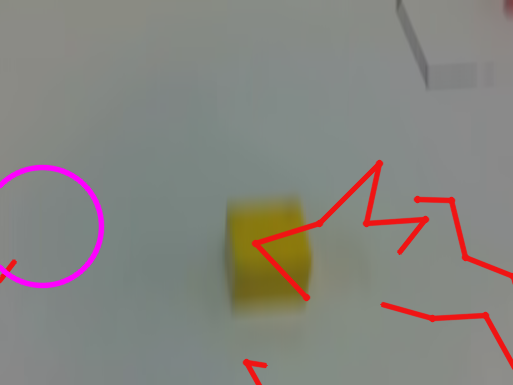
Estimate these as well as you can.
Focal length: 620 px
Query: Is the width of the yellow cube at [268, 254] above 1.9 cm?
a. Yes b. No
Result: a
